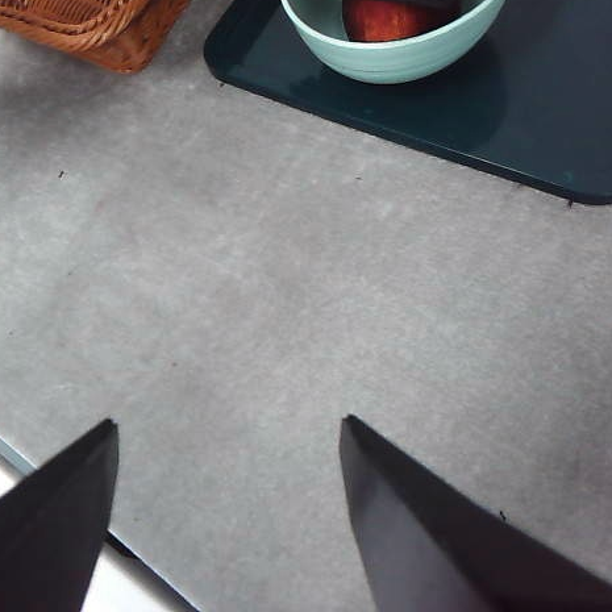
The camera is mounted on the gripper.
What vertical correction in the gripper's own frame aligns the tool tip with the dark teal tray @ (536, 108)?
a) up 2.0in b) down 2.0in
a)

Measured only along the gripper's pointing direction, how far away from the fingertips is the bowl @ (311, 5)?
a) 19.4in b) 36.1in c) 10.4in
c)

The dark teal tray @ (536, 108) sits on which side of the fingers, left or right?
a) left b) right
b)

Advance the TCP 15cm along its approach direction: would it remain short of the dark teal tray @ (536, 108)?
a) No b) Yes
b)

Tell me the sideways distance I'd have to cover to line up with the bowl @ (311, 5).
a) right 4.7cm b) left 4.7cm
a)

